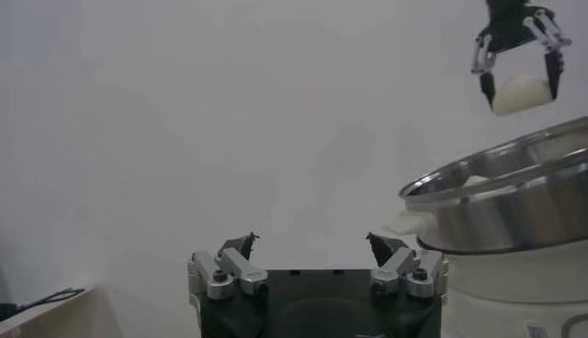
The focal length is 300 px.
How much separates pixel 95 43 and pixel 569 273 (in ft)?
2.918

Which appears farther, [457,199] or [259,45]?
[259,45]

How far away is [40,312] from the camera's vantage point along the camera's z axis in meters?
0.530

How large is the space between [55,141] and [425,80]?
87.9 cm

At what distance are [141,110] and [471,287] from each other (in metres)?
0.696

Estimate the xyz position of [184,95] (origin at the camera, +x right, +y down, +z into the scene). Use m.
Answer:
(-0.252, -0.170, 0.682)

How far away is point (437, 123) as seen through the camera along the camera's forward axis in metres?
0.748

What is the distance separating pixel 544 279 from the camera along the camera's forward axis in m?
0.282

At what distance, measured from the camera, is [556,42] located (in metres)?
0.379

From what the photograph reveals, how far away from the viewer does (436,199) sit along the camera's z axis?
330mm

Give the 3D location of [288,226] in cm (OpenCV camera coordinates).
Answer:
(-1.7, 13.0, 70.2)

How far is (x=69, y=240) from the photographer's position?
26.33 inches

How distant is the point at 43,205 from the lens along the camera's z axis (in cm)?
66.9

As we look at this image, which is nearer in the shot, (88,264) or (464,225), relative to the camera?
(464,225)

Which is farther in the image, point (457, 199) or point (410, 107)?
point (410, 107)

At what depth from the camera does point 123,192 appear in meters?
0.673

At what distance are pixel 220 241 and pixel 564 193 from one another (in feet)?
1.978

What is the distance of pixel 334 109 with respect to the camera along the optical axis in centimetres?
71.7

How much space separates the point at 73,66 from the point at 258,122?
43.3 centimetres

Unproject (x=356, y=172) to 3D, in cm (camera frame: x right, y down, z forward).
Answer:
(14.7, 0.5, 72.2)
